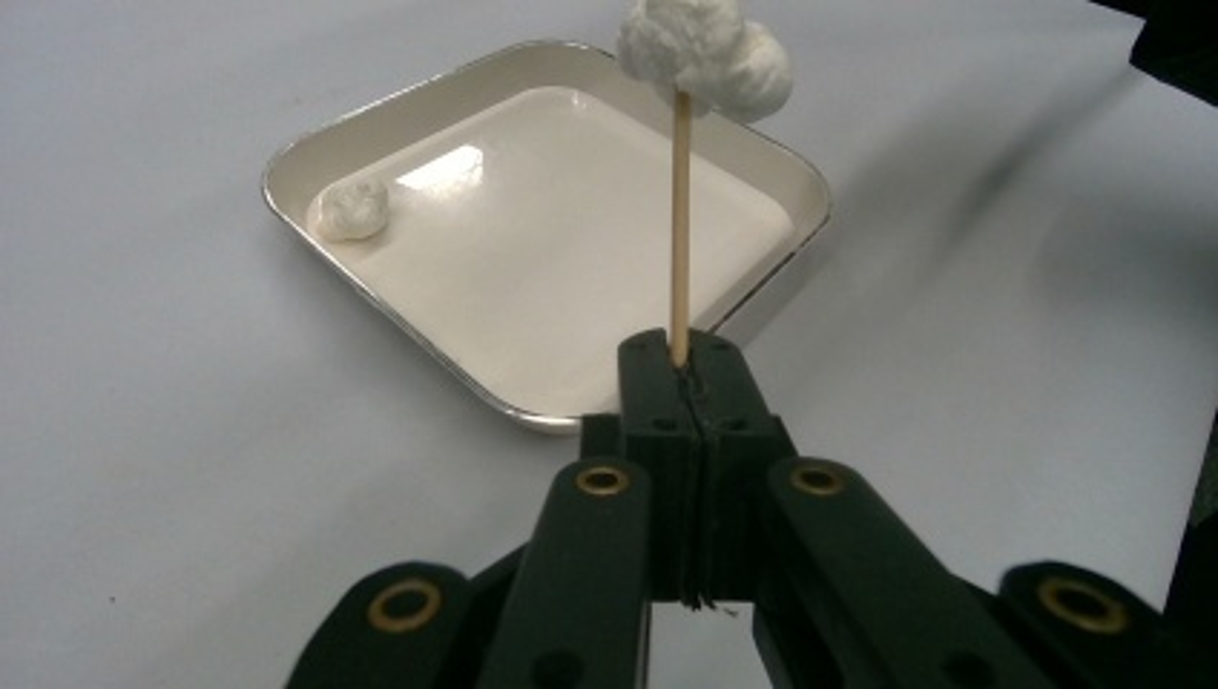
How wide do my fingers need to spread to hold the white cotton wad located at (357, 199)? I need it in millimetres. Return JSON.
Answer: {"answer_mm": 20}
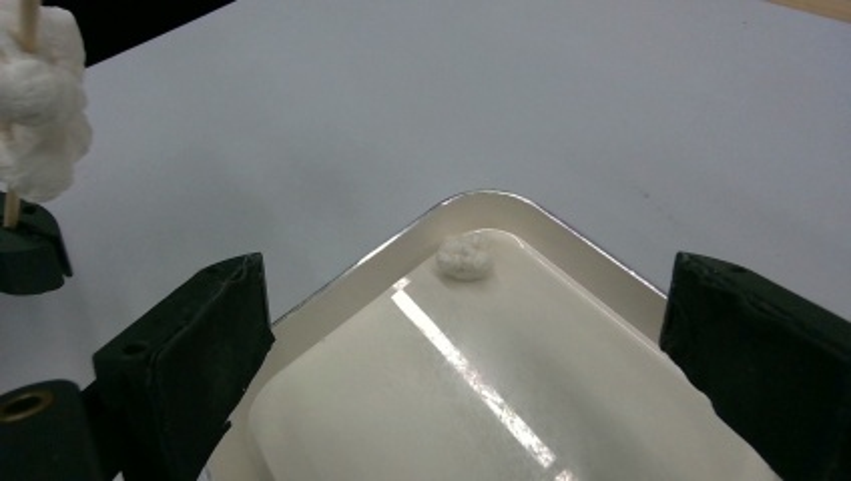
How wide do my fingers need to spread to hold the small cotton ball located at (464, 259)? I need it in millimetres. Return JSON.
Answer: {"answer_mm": 21}
